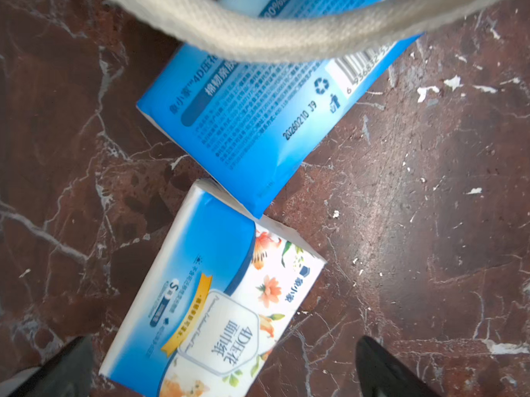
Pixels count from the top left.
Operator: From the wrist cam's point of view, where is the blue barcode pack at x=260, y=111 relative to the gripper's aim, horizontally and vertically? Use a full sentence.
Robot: Depth aside, aligning with the blue barcode pack at x=260, y=111 needs a move of 17mm to the right and 66mm up.
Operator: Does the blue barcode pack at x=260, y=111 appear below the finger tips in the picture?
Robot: No.
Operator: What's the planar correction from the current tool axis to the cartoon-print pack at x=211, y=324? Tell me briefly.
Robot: Go 9mm to the left and 43mm down.
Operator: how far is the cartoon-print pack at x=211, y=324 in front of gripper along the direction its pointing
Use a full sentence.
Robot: The axial distance from the jaws to the cartoon-print pack at x=211, y=324 is 46mm.
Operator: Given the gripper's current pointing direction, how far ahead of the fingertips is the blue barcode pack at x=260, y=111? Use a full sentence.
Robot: The blue barcode pack at x=260, y=111 lies ahead of the gripper tips, along the gripper axis, by 78mm.
